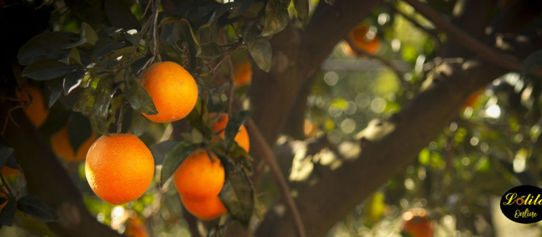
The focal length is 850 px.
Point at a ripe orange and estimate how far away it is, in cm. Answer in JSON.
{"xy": [119, 168], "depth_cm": 84.1}
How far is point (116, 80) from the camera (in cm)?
85.6
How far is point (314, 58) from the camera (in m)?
1.240
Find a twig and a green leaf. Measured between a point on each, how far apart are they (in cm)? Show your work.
Twig: pixel (230, 78), depth ≈ 108.3 cm
Green leaf: pixel (238, 195), depth ≈ 100.1 cm
Offset across the image ≈ 14.2 cm
Depth offset = 108.3 - 100.1 = 8.2 cm
Distance = √(offset across the image² + depth offset²) = √(14.2² + 8.2²) = 16.4 cm
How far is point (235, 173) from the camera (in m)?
1.011
